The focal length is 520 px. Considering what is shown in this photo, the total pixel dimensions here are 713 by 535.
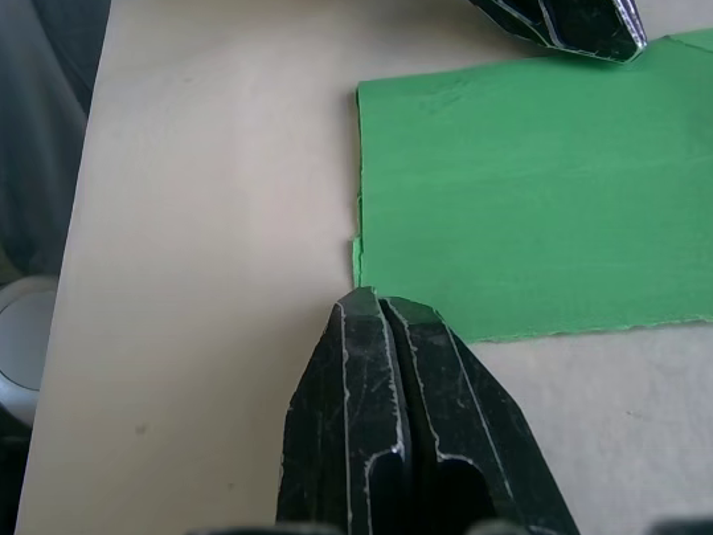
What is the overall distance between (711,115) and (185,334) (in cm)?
12.7

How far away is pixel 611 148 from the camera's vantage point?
115mm

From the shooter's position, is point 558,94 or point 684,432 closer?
point 684,432

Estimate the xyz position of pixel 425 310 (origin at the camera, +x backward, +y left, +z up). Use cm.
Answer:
(-8.5, -1.1, -0.7)

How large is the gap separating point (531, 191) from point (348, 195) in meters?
0.04

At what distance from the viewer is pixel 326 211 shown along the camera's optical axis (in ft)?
0.40

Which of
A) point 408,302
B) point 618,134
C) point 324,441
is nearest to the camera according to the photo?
point 324,441

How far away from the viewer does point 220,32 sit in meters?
0.16

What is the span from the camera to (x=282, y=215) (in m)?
0.12

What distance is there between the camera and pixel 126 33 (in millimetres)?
171

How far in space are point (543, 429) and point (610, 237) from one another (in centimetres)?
4.1

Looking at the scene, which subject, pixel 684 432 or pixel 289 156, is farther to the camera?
pixel 289 156

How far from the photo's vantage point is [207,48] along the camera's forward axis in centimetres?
16.2

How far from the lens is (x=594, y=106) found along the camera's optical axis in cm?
12.1

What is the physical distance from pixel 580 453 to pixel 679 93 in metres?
0.09

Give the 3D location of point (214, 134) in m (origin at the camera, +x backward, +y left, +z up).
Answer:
(-0.145, 0.040, 0.038)

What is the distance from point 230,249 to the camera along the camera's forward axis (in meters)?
0.12

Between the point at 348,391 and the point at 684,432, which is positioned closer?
the point at 348,391

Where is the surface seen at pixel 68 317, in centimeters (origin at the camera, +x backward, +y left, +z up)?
(-12.9, 7.3, -1.3)

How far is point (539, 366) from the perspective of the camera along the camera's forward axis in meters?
0.10

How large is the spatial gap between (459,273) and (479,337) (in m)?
0.01

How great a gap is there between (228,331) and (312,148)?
0.171ft

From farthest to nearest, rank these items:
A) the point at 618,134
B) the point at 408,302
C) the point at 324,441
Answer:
the point at 618,134 > the point at 408,302 > the point at 324,441
